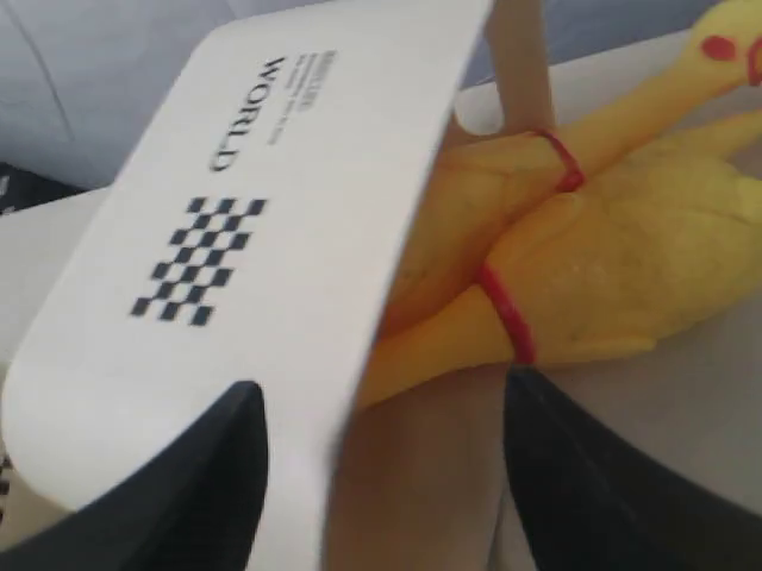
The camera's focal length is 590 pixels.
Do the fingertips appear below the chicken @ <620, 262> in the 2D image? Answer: yes
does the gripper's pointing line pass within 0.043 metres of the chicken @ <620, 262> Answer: no
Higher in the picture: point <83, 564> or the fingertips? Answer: the fingertips
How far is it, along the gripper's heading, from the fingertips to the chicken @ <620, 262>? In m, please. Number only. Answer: 0.129
